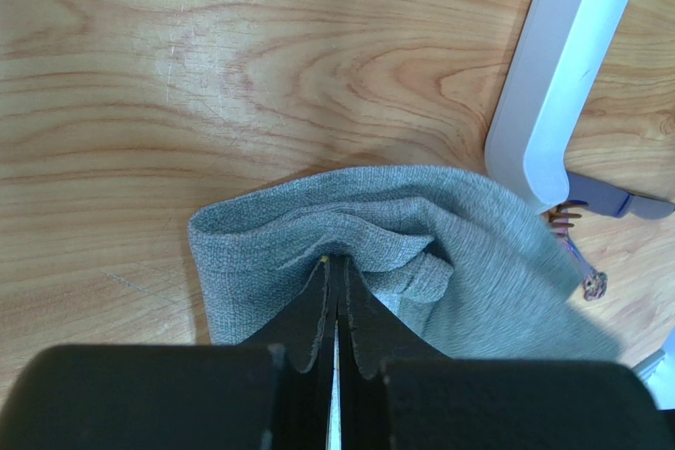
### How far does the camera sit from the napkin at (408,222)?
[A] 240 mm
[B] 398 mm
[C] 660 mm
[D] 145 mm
D

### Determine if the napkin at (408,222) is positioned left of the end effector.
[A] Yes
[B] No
B

